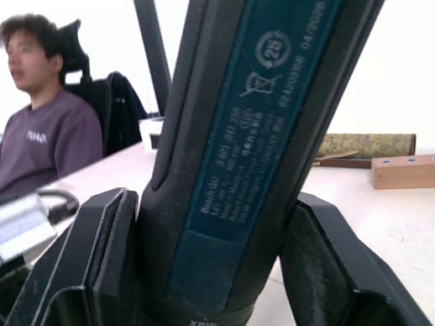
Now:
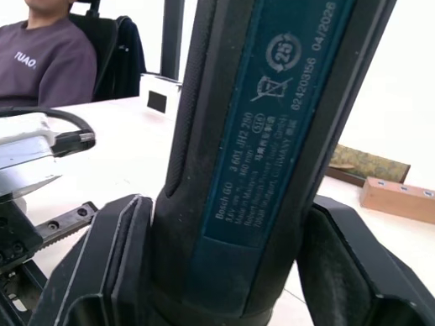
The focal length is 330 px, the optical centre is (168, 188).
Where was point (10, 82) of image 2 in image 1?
[29, 160]
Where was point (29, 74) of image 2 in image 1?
[43, 148]
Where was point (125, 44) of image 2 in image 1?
[120, 96]
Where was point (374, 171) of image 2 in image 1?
[379, 150]
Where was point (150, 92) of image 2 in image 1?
[151, 135]
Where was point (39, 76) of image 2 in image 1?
[52, 148]
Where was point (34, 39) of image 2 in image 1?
[39, 116]
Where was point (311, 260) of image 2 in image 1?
on the gripper
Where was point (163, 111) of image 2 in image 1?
hidden
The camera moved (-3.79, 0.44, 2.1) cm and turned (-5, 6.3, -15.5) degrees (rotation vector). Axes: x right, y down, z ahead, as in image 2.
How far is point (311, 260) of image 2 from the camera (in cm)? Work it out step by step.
Same point in image 1: it moves with the camera, so can't triangulate
Depth by eye ≈ 7.7 cm
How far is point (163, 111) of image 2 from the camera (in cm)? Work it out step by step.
Same point in image 1: hidden, so can't triangulate
Depth by eye ≈ 66.9 cm
